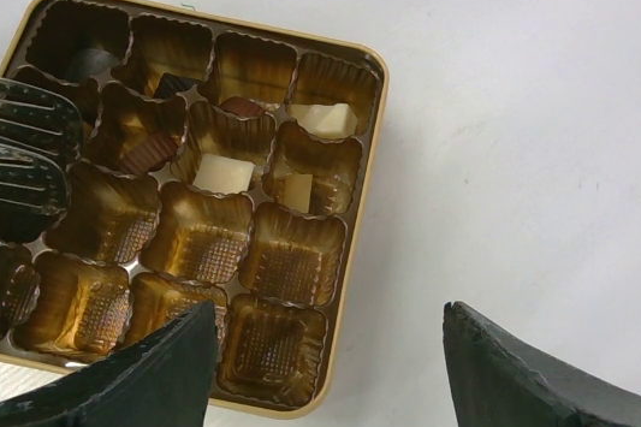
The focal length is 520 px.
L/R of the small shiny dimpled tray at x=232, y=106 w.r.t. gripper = left
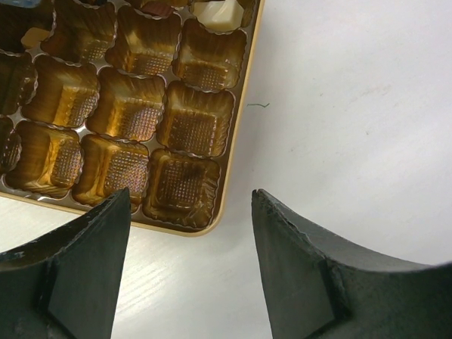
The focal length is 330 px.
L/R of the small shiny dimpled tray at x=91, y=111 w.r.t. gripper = left
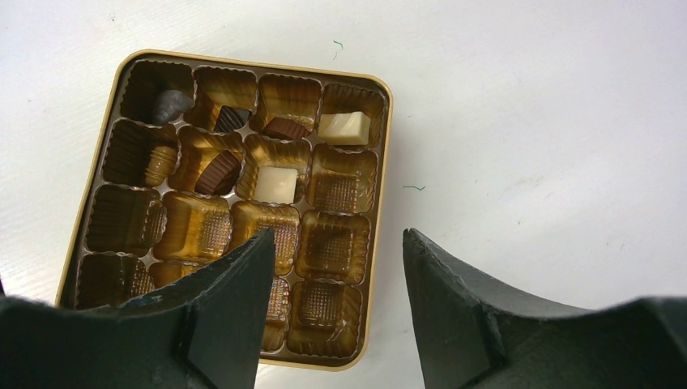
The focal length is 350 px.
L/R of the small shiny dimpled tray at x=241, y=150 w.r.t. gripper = left
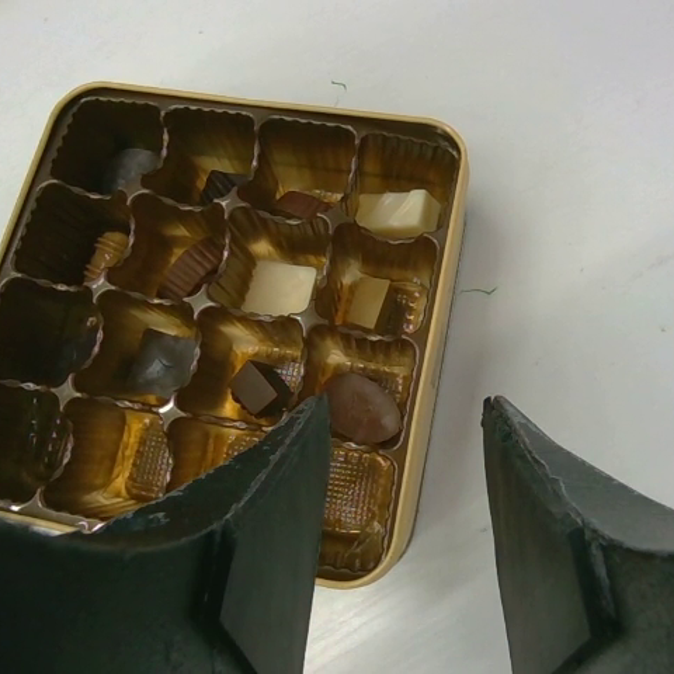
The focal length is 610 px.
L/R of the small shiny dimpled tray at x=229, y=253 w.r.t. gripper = left
